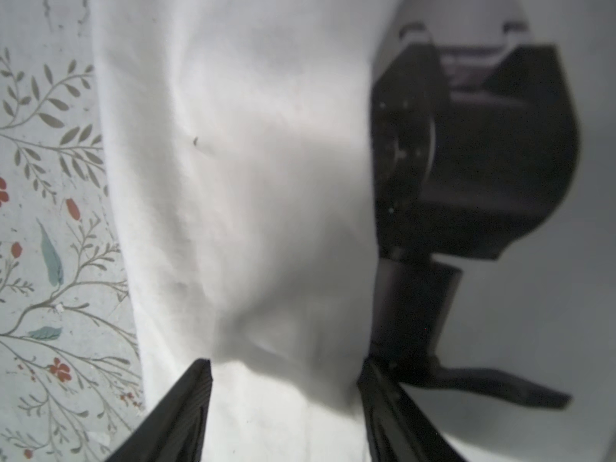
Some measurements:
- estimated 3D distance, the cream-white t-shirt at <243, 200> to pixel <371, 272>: 48 millimeters
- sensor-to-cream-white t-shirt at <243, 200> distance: 88 millimeters
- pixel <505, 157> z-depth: 72 millimeters
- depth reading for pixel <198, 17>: 74 millimeters
